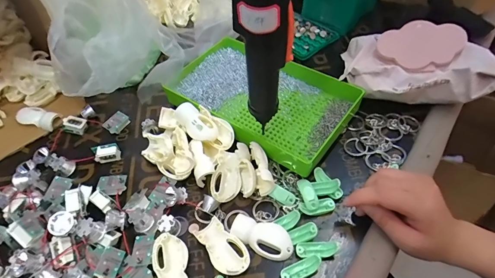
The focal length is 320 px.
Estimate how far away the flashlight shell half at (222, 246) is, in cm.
32.8
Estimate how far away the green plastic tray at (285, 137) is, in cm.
45.0
